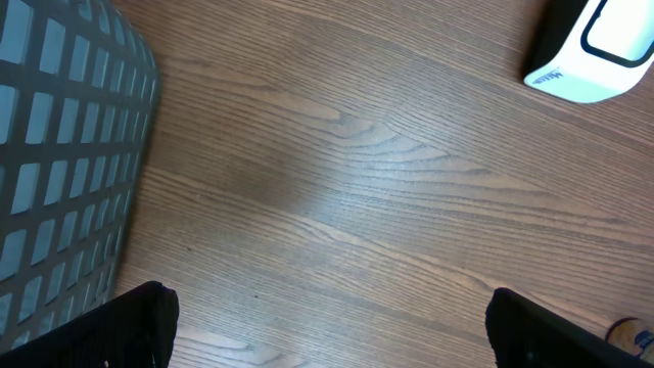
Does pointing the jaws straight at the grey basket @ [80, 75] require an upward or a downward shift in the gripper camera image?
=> up
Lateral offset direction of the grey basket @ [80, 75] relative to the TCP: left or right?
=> left
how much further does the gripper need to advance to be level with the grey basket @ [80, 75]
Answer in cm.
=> 12.4
